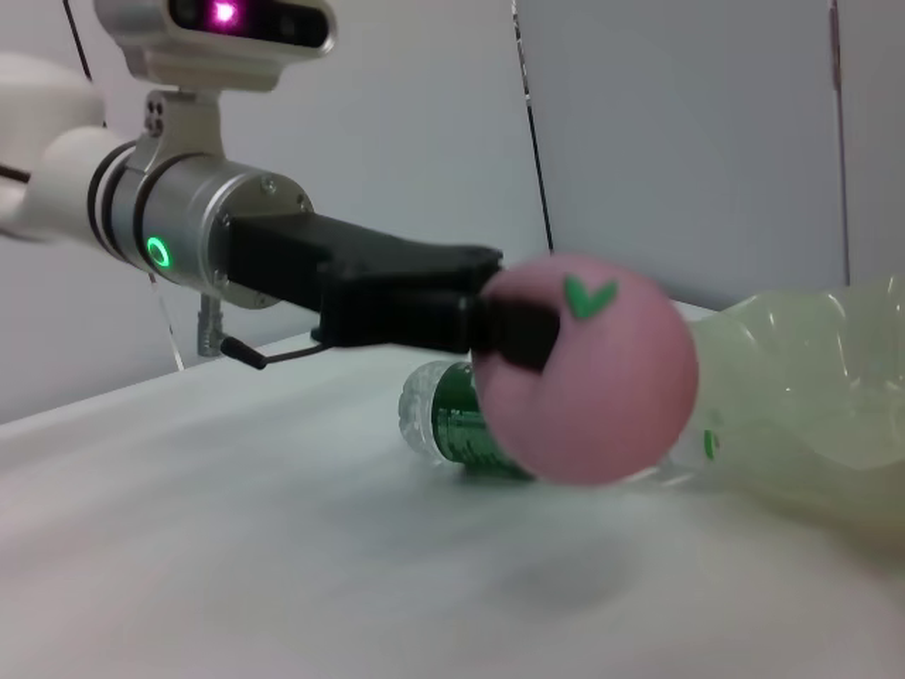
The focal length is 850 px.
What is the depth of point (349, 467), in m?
0.537
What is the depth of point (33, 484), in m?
0.604
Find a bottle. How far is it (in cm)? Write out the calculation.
Position in the image: (441, 420)
Edges: (419, 368), (478, 476)
Apparent span = √((478 - 419)² + (476 - 368)²) = 123 px
Physical span ≈ 7.3 cm
Distance = focal length · physical span / apparent span = 850 · 7.3 / 123 = 50.4 cm
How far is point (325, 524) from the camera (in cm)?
47.6
